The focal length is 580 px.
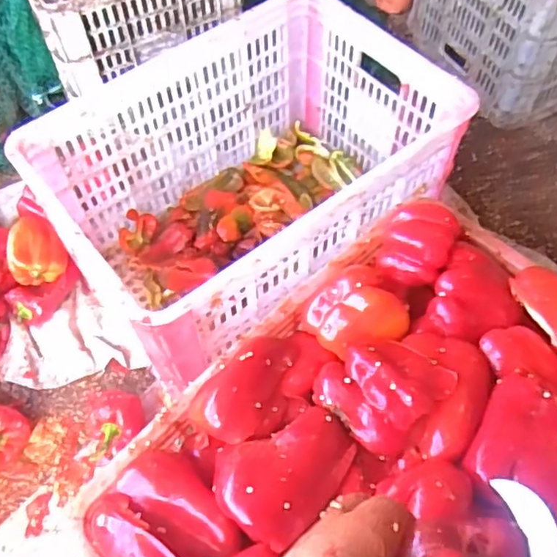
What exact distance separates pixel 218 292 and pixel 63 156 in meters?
0.34

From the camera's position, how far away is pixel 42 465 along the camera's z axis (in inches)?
31.55

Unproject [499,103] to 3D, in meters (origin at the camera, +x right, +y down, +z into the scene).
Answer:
(0.408, -0.323, 1.082)

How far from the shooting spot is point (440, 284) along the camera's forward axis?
0.58 metres

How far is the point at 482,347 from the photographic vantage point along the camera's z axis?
1.810ft

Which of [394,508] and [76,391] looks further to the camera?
[76,391]

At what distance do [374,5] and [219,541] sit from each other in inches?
47.91

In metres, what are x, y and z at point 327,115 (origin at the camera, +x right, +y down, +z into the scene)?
(0.086, -0.284, 1.013)

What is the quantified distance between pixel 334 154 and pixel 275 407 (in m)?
0.60

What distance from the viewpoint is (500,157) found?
107.5cm

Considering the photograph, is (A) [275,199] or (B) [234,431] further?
(A) [275,199]

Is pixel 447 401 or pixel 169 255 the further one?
pixel 169 255

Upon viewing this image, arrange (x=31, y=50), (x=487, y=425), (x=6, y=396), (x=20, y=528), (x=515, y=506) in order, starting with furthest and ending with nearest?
(x=31, y=50)
(x=6, y=396)
(x=20, y=528)
(x=487, y=425)
(x=515, y=506)

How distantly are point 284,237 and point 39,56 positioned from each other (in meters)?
0.67

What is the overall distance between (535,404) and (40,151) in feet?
2.14

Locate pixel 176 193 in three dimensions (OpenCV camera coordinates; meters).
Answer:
(-0.177, -0.146, 0.997)

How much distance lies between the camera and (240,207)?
93.7 centimetres

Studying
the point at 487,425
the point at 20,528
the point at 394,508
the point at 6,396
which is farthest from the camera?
the point at 6,396

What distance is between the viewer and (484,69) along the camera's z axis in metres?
1.08

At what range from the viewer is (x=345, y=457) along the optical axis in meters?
0.49

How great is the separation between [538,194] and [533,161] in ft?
0.25

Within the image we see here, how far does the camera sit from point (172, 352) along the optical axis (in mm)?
664

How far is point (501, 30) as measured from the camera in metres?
1.01
